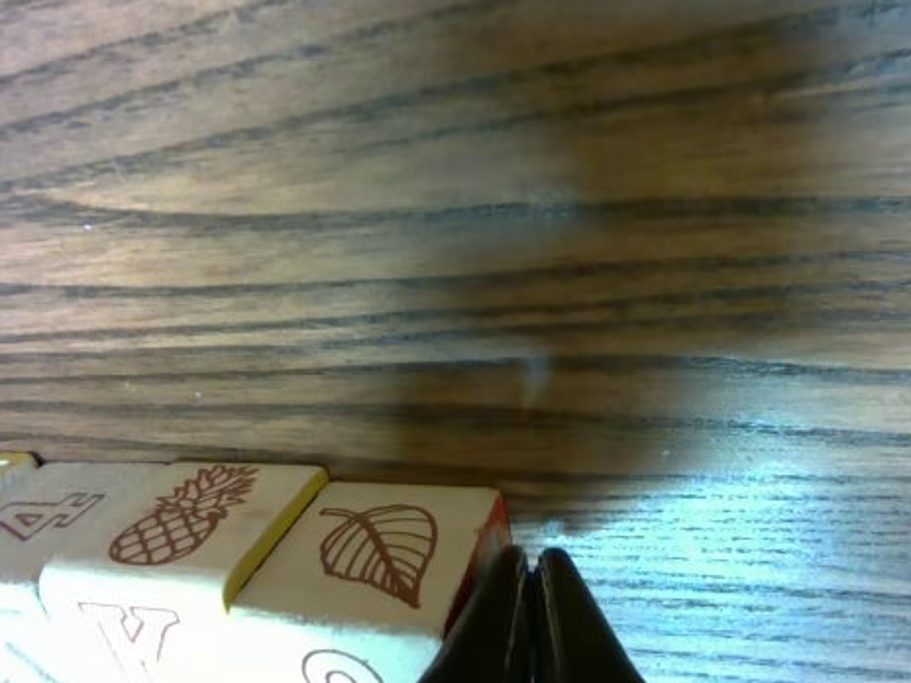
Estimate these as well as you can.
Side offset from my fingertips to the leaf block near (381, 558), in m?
0.02m to the left
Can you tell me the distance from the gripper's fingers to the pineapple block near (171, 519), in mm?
55mm
